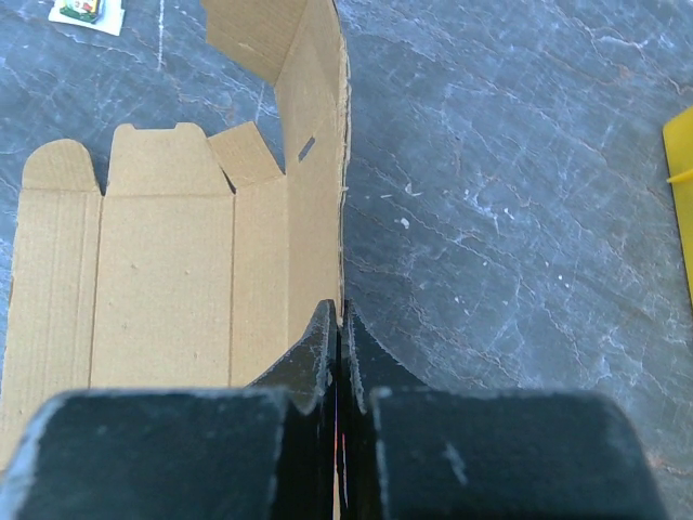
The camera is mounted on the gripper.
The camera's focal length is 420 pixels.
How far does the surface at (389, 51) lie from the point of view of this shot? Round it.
about 32cm
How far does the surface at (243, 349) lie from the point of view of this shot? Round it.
about 27cm
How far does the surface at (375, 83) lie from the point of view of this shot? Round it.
about 31cm
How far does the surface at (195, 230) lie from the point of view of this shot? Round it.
about 28cm
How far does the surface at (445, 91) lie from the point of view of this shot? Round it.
about 32cm
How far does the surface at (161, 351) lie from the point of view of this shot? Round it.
about 27cm
